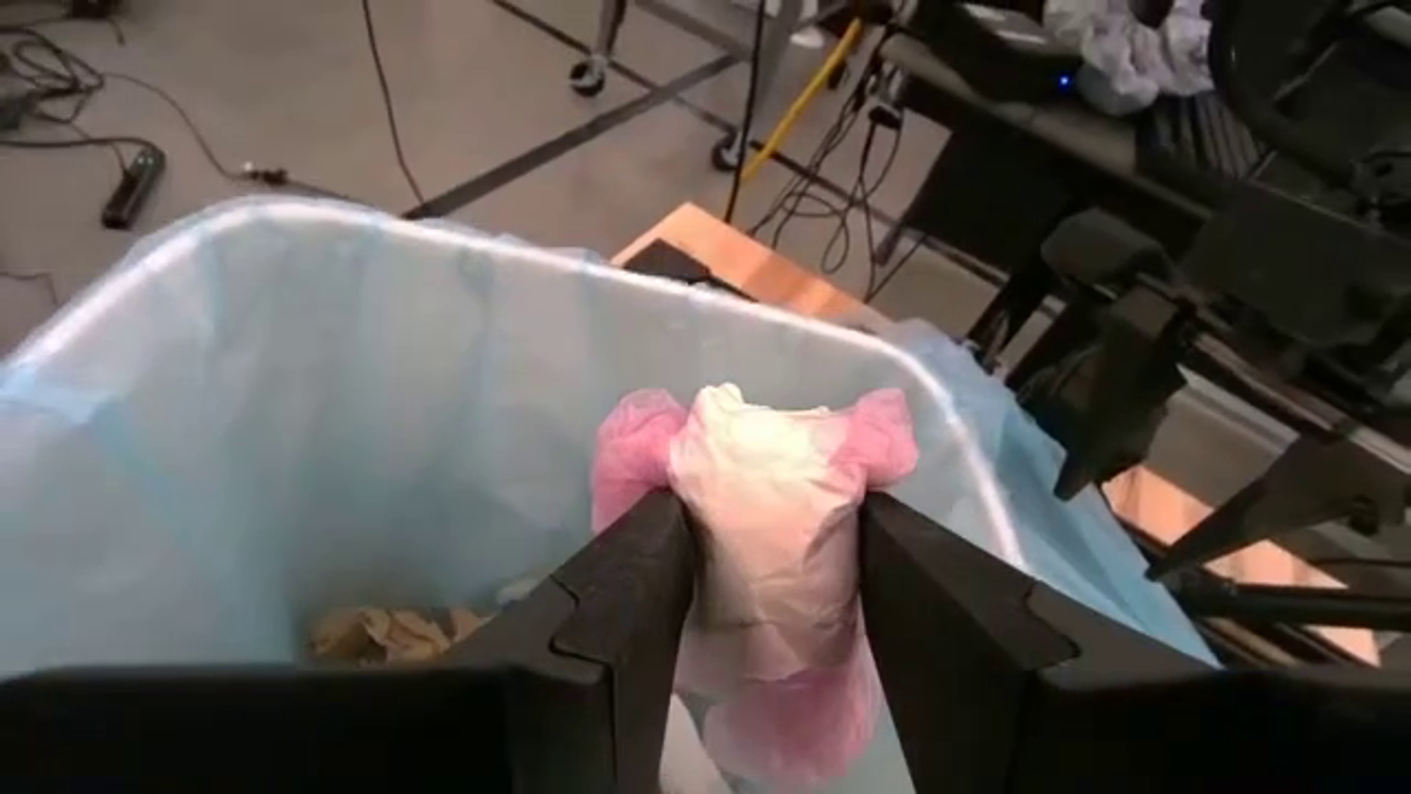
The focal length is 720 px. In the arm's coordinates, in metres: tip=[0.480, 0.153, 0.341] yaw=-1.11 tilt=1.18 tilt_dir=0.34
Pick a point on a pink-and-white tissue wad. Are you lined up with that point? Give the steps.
Pink-and-white tissue wad: pixel (770, 477)
Where the gripper would land if lowered vertically: (777, 528)
Error right in the image ≈ -0.006 m
Error up in the image ≈ 0.000 m
Image right, in the arm's axes = (cos(yaw), sin(yaw)) = (cos(-1.11), sin(-1.11)) = (0.445, -0.896)
Image up, in the arm's axes = (-sin(yaw), cos(yaw)) = (0.896, 0.445)
Move = error right × image right + error up × image up = -0.006 × (0.445, -0.896) + 0.000 × (0.896, 0.445) = (-0.003, 0.005) m
New position = tip + move = (0.480, 0.153) + (-0.003, 0.005) = (0.477, 0.158) m
Distance to move = √((-0.003)² + 0.005²) = 0.006 m
Lined up (within 0.02 m)? 0.006 < 0.02, so yes
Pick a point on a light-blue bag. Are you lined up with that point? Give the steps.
Light-blue bag: pixel (331, 442)
Where the gripper would land if lowered vertically: (777, 528)
Error right in the image ≈ -0.112 m
Error up in the image ≈ 0.103 m
Image right, in the arm's axes = (cos(yaw), sin(yaw)) = (cos(-1.11), sin(-1.11)) = (0.445, -0.896)
Image up, in the arm's axes = (-sin(yaw), cos(yaw)) = (0.896, 0.445)
Move = error right × image right + error up × image up = -0.112 × (0.445, -0.896) + 0.103 × (0.896, 0.445) = (0.042, 0.146) m
New position = tip + move = (0.480, 0.153) + (0.042, 0.146) = (0.522, 0.299) m
Distance to move = √(0.042² + 0.146²) = 0.152 m
Lined up (within 0.02 m)? 0.152 ≥ 0.02, so no
